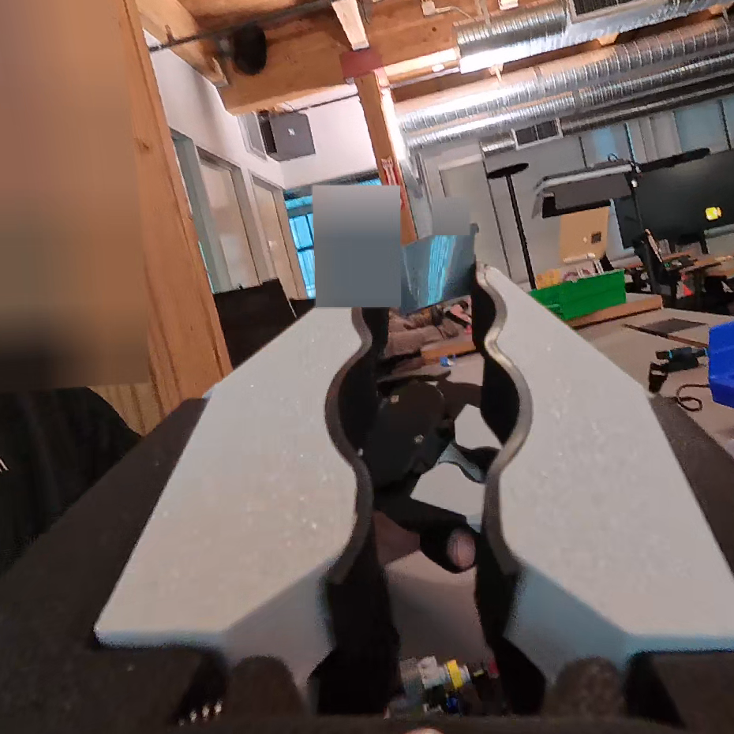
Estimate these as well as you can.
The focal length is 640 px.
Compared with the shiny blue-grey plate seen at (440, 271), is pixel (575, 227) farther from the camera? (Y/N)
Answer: Y.
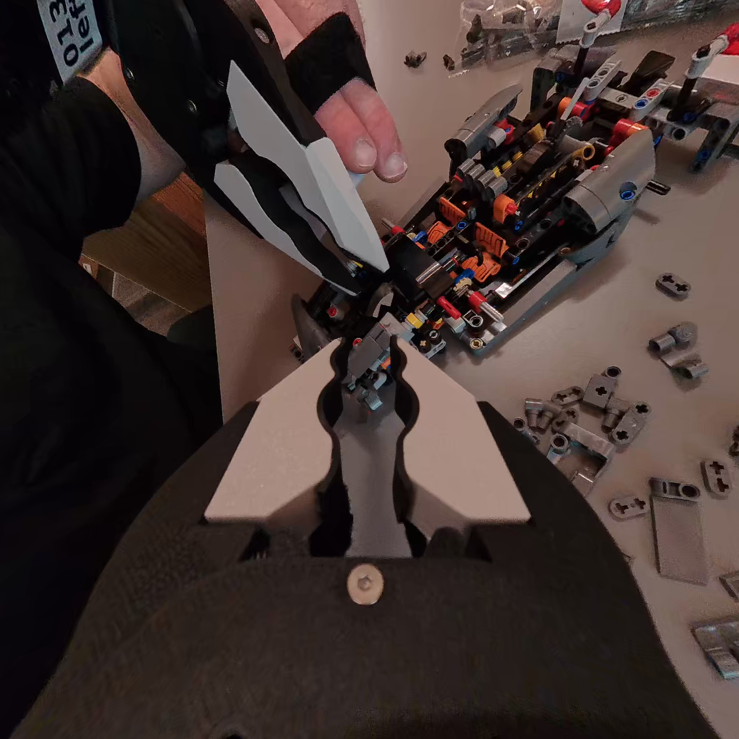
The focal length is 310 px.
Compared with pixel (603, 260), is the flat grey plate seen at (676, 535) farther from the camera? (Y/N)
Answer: N.
